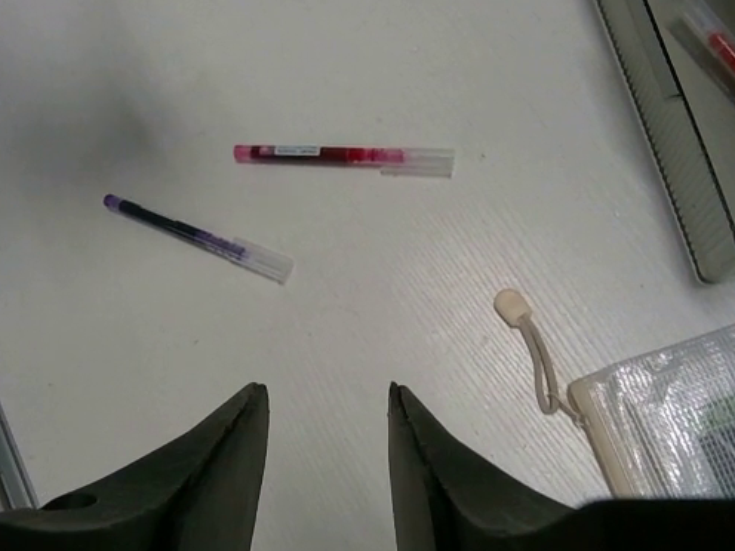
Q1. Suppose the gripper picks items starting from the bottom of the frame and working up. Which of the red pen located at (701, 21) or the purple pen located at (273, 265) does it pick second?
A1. The red pen

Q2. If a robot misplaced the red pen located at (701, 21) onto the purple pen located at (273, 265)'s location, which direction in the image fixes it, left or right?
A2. Right

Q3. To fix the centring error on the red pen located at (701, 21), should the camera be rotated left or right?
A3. Right

